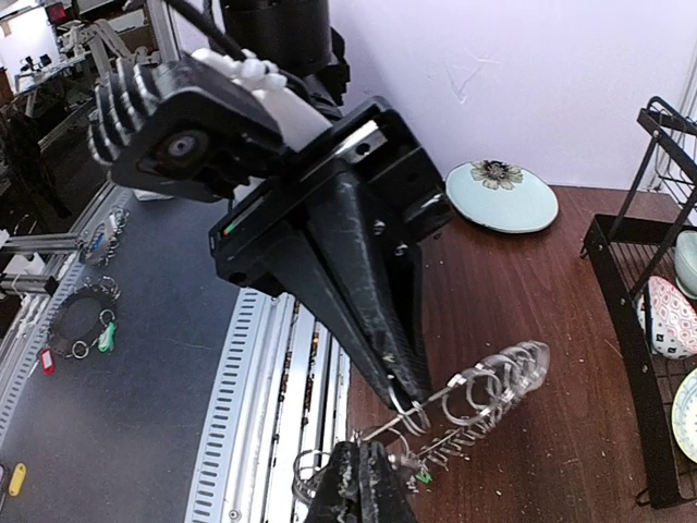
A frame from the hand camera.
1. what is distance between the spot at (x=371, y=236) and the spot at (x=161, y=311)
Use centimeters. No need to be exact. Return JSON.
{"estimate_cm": 45}
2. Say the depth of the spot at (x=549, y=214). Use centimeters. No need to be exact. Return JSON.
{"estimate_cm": 54}
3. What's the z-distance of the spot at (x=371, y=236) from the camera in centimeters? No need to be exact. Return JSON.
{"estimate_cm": 13}
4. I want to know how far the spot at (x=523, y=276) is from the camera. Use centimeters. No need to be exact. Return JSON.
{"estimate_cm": 48}
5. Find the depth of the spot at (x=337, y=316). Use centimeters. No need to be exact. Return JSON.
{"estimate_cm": 12}
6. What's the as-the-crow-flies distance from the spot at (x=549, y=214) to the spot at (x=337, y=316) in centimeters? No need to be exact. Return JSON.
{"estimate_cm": 54}
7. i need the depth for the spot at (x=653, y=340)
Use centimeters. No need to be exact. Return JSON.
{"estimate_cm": 32}
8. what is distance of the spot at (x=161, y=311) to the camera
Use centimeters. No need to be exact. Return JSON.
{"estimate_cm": 47}
